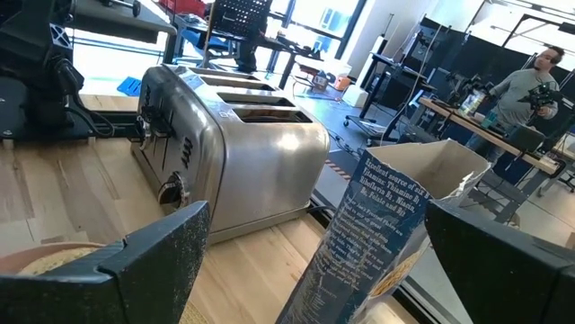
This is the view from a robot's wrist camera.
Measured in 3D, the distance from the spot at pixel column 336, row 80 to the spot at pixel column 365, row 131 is 1.69 metres.
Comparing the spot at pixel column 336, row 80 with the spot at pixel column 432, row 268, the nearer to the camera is the spot at pixel column 432, row 268.
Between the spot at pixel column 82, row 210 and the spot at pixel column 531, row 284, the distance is 0.49 metres.
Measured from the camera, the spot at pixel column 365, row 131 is 4.04 metres away.
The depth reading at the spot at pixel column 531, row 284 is 0.06 metres.
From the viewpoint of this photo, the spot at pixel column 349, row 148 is 3.47 metres away.
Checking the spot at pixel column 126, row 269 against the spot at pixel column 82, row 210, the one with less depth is the spot at pixel column 126, row 269.
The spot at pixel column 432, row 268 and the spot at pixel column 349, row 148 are 1.65 metres apart.
